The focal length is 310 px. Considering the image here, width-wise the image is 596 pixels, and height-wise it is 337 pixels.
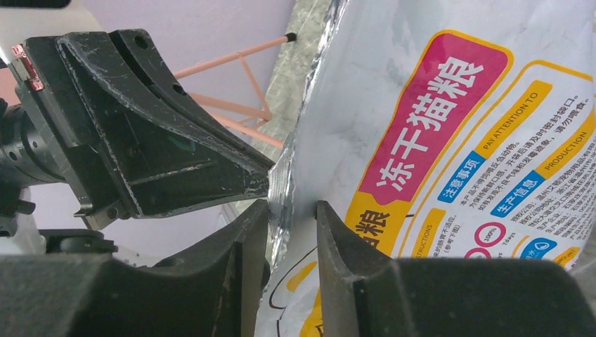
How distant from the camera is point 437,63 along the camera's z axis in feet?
0.44

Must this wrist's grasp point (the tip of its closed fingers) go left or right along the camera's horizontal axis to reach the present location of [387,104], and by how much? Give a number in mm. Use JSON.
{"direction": "right", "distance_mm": 46}

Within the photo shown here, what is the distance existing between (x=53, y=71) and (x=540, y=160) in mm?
249

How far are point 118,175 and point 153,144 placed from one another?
0.082 ft

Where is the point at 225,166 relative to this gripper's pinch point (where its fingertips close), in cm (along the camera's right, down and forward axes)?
(-3.7, -1.9, 1.6)

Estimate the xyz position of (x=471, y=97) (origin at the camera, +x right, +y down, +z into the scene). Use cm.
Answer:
(7.9, -3.3, 14.3)

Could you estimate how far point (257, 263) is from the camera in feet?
0.36

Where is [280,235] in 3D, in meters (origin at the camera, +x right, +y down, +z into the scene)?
(-0.011, 0.034, 0.150)

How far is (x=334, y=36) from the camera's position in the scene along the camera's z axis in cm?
12.1

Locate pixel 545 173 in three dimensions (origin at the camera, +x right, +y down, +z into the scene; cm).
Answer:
(13.1, 0.4, 16.4)

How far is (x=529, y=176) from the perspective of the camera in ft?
0.55

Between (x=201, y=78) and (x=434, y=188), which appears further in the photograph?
(x=201, y=78)

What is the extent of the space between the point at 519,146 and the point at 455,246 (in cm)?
7.2

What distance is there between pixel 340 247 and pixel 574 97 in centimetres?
14.1

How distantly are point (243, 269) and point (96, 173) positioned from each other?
12.6cm

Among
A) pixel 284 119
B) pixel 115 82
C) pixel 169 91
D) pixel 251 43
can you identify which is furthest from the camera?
pixel 251 43

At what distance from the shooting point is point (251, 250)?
97 mm

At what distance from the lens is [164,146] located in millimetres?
168

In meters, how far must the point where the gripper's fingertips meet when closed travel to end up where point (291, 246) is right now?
0.02

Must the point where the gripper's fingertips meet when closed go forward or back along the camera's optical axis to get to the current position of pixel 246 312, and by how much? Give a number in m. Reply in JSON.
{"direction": "back", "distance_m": 0.060}

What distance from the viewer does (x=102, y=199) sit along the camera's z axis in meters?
0.17

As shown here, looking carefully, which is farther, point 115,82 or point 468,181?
point 468,181

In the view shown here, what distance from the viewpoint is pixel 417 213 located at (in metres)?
0.18

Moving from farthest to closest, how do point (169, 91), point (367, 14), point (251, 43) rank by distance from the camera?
point (251, 43) → point (169, 91) → point (367, 14)

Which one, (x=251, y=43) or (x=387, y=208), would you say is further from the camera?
(x=251, y=43)

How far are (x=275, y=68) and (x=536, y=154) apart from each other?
0.70 m

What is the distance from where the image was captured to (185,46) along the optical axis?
702mm
